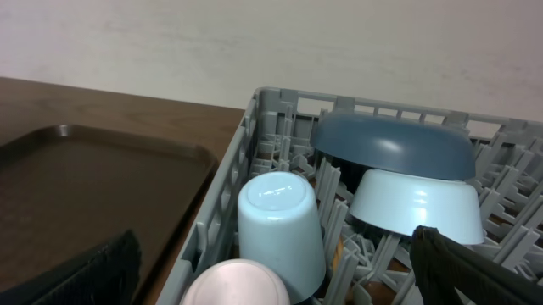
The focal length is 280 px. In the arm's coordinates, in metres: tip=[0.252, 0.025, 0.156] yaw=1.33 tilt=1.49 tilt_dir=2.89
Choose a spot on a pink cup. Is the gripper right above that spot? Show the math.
Pink cup: at (233, 284)
Where the gripper would land: below the picture
Error right in the picture ≈ -0.014 m
Error up in the picture ≈ 0.024 m
Picture right, in the arm's axes = (cos(yaw), sin(yaw)) = (cos(1.33), sin(1.33)) = (0.238, 0.971)
Picture up, in the arm's axes = (-sin(yaw), cos(yaw)) = (-0.971, 0.238)
Move = error right × picture right + error up × picture up = -0.014 × (0.238, 0.971) + 0.024 × (-0.971, 0.238) = (-0.027, -0.008) m
Goal = tip + move = (0.252, 0.025) + (-0.027, -0.008) = (0.225, 0.017) m
Length of the move = √((-0.027)² + (-0.008)²) = 0.028 m
Lined up (within 0.02 m)? 0.028 ≥ 0.02, so no
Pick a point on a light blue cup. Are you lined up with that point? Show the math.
Light blue cup: at (280, 221)
Where the gripper would land: below the picture
Error right in the picture ≈ 0.010 m
Error up in the picture ≈ 0.066 m
Picture right, in the arm's axes = (cos(yaw), sin(yaw)) = (cos(1.33), sin(1.33)) = (0.238, 0.971)
Picture up, in the arm's axes = (-sin(yaw), cos(yaw)) = (-0.971, 0.238)
Move = error right × picture right + error up × picture up = 0.010 × (0.238, 0.971) + 0.066 × (-0.971, 0.238) = (-0.062, 0.025) m
Goal = tip + move = (0.252, 0.025) + (-0.062, 0.025) = (0.190, 0.050) m
Length of the move = √((-0.062)² + 0.025²) = 0.067 m
Lined up (within 0.02 m)? 0.067 ≥ 0.02, so no
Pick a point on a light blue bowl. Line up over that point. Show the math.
Light blue bowl: at (417, 203)
Where the gripper would land: below the picture
Error right in the picture ≈ 0.129 m
Error up in the picture ≈ 0.114 m
Picture right, in the arm's axes = (cos(yaw), sin(yaw)) = (cos(1.33), sin(1.33)) = (0.238, 0.971)
Picture up, in the arm's axes = (-sin(yaw), cos(yaw)) = (-0.971, 0.238)
Move = error right × picture right + error up × picture up = 0.129 × (0.238, 0.971) + 0.114 × (-0.971, 0.238) = (-0.080, 0.152) m
Goal = tip + move = (0.252, 0.025) + (-0.080, 0.152) = (0.172, 0.177) m
Length of the move = √((-0.080)² + 0.152²) = 0.172 m
Lined up before the move (within 0.02 m)? 0.172 ≥ 0.02, so no
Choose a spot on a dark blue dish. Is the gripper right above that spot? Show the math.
Dark blue dish: at (390, 145)
Where the gripper would land: below the picture
Error right in the picture ≈ 0.126 m
Error up in the picture ≈ 0.180 m
Picture right, in the arm's axes = (cos(yaw), sin(yaw)) = (cos(1.33), sin(1.33)) = (0.238, 0.971)
Picture up, in the arm's axes = (-sin(yaw), cos(yaw)) = (-0.971, 0.238)
Move = error right × picture right + error up × picture up = 0.126 × (0.238, 0.971) + 0.180 × (-0.971, 0.238) = (-0.145, 0.165) m
Goal = tip + move = (0.252, 0.025) + (-0.145, 0.165) = (0.107, 0.190) m
Length of the move = √((-0.145)² + 0.165²) = 0.220 m
Lined up (within 0.02 m)? 0.220 ≥ 0.02, so no
